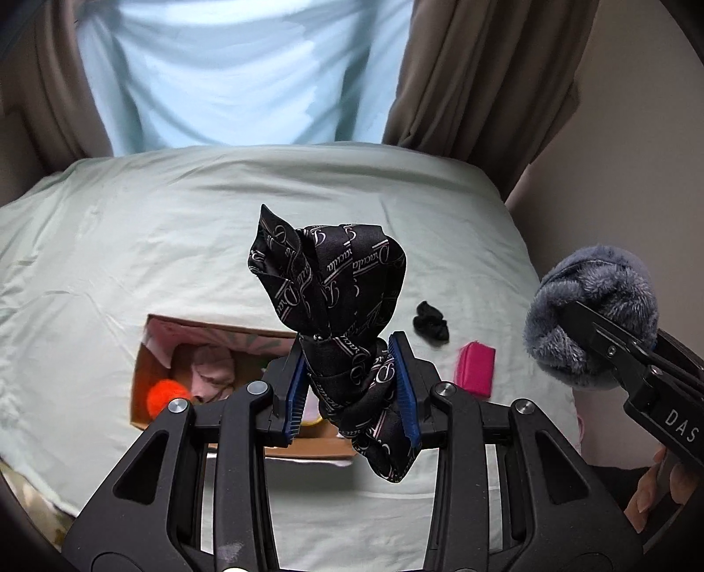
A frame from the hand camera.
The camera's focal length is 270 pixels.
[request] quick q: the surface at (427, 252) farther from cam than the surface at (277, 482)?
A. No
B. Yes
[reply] B
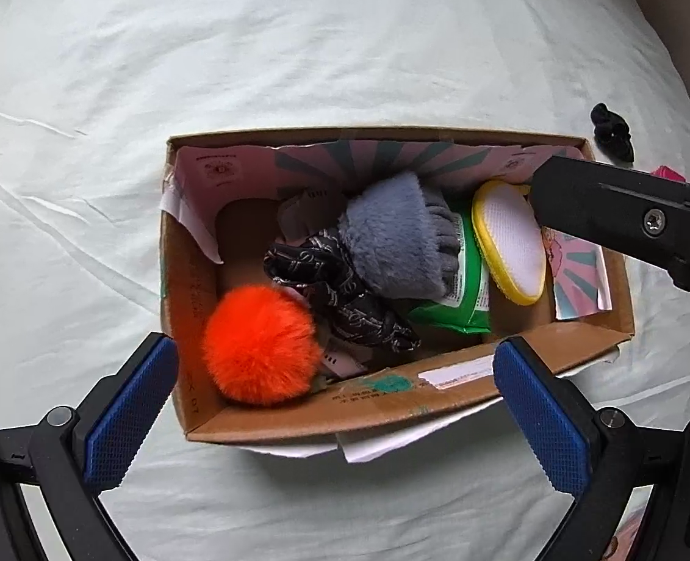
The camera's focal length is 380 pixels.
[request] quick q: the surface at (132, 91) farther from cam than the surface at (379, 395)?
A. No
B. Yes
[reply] B
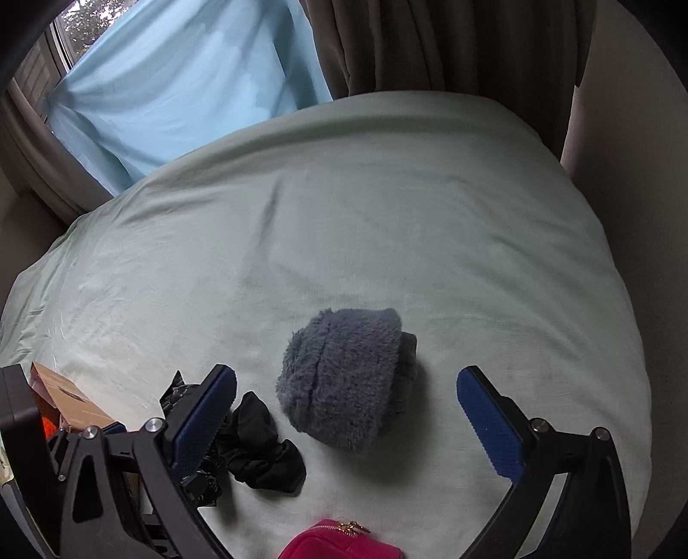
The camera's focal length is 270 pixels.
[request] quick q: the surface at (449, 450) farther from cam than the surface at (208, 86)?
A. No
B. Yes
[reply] A
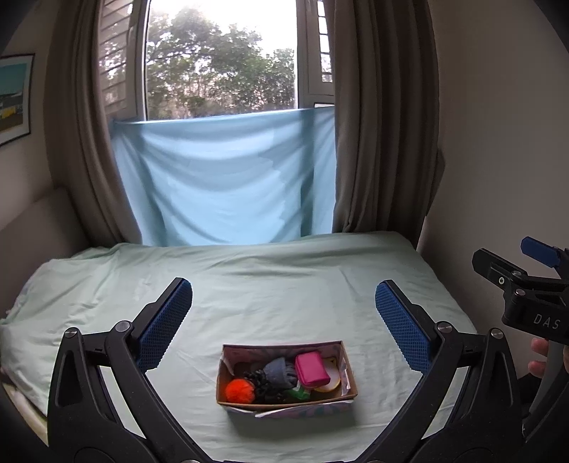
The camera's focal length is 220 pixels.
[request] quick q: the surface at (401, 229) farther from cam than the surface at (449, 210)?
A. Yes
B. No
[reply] A
